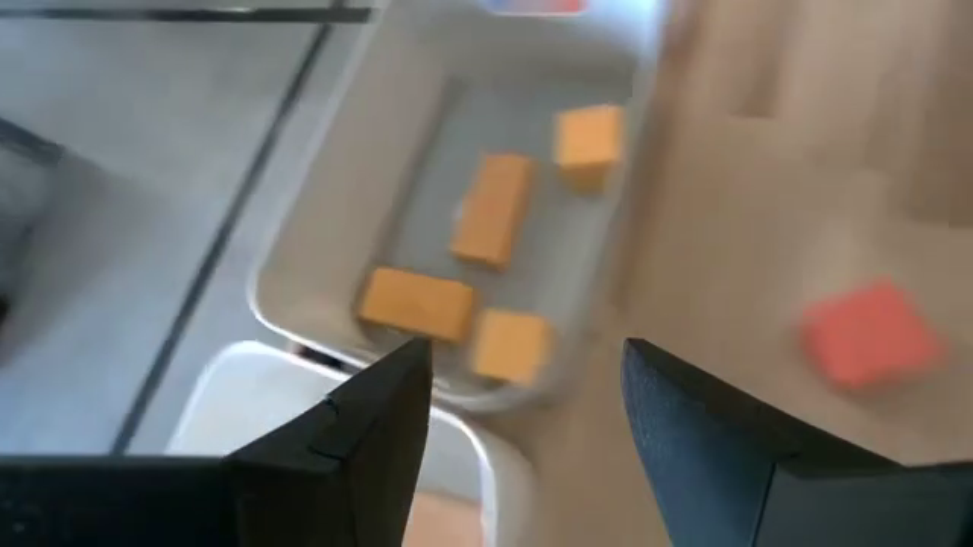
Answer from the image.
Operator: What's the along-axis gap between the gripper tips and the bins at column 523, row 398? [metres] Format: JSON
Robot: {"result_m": 0.101}
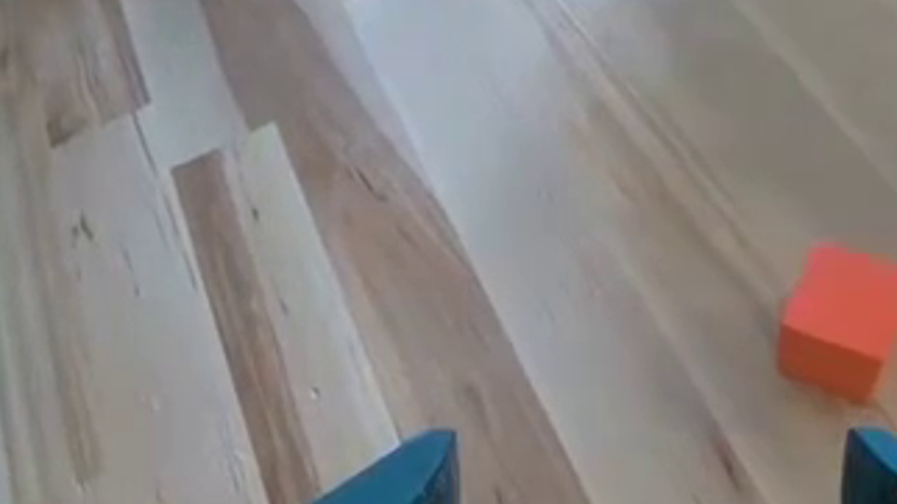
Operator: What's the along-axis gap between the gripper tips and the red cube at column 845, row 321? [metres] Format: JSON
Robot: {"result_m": 0.133}
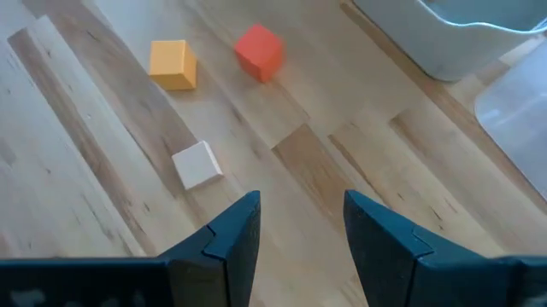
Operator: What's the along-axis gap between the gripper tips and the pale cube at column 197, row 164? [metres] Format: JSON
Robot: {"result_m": 0.108}
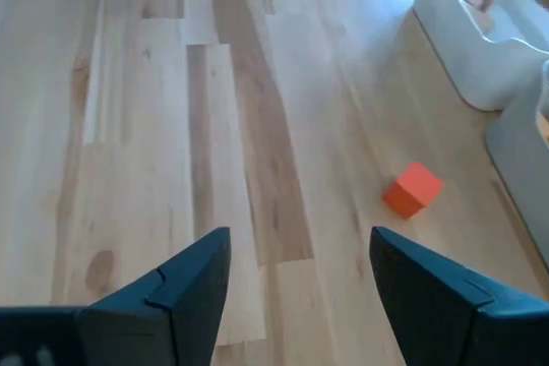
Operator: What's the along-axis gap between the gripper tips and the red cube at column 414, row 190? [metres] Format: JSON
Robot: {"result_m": 0.139}
